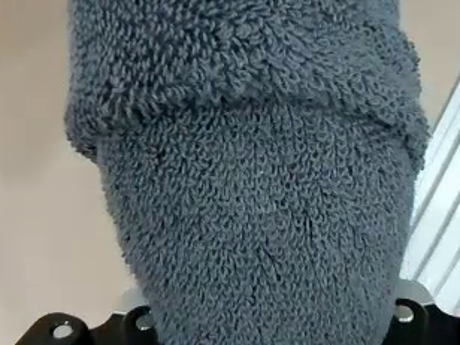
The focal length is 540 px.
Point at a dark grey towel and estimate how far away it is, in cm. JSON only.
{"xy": [245, 115], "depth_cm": 8.4}
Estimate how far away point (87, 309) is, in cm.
34.4
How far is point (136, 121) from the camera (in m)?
0.086
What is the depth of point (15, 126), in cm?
34.7
